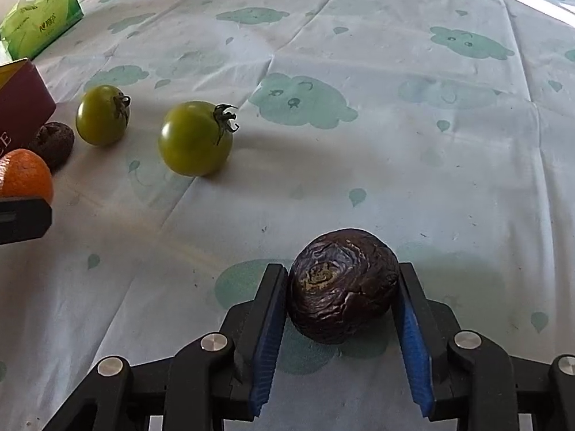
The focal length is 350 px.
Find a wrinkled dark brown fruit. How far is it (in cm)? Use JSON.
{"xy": [343, 283], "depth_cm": 10.1}
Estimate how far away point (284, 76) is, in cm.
21.5
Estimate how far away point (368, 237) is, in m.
0.113
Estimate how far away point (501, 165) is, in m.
0.163
